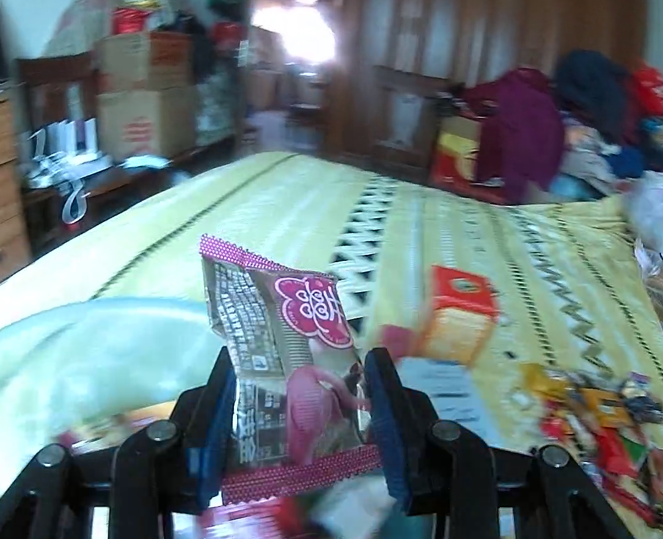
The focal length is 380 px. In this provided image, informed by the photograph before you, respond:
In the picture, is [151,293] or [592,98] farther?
[592,98]

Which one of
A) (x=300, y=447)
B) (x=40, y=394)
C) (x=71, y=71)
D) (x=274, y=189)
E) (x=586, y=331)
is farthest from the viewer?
(x=71, y=71)

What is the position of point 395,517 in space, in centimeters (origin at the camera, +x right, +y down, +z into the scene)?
(4.1, 14.7, 18.6)

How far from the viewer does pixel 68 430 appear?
0.880 feet

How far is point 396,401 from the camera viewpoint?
0.091 m

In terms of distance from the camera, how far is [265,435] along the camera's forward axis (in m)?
0.088

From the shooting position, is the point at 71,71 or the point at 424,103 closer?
the point at 71,71

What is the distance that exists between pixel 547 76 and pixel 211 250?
224.1cm

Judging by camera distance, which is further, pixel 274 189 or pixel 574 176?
pixel 574 176

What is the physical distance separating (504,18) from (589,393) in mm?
2027

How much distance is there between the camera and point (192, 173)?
1700 millimetres

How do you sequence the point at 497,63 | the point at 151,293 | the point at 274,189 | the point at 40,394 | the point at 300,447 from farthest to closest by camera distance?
the point at 497,63
the point at 274,189
the point at 151,293
the point at 40,394
the point at 300,447

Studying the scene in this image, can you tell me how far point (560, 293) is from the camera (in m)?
0.776

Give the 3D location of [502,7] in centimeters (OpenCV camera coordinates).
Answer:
(99.2, -144.1, 154.7)

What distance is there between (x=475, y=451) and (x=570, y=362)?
0.642m

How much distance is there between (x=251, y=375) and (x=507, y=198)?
173.8cm

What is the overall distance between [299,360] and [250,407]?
19 mm

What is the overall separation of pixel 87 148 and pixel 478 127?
1.679 metres

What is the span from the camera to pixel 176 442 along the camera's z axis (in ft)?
0.225

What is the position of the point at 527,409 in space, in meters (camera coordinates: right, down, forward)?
(0.279, 0.194, 0.449)

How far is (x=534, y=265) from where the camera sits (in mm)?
889

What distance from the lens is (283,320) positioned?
0.106 metres

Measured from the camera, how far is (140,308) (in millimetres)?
297
